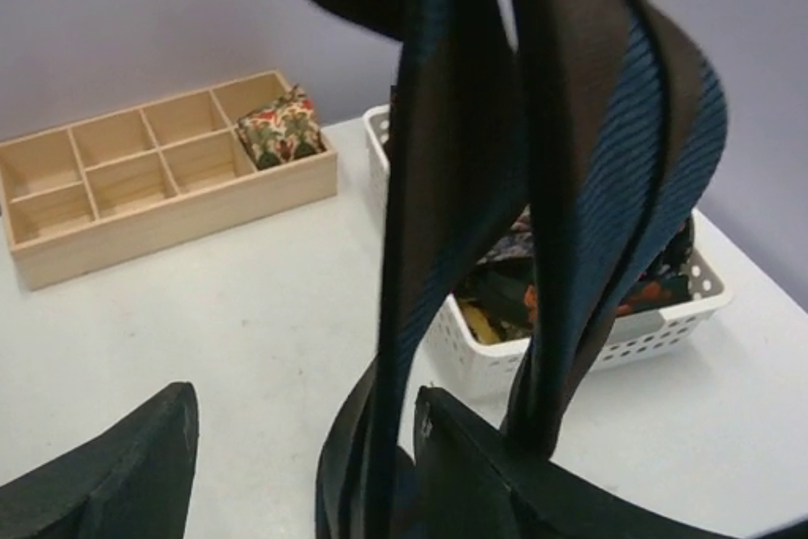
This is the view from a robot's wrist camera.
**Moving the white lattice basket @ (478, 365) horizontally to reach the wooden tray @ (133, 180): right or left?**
left

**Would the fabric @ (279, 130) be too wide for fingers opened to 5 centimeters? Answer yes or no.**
yes

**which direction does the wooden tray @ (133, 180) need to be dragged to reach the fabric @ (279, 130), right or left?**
right

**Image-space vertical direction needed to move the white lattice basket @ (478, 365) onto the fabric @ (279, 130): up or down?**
up

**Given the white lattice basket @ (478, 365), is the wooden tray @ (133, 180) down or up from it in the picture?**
up

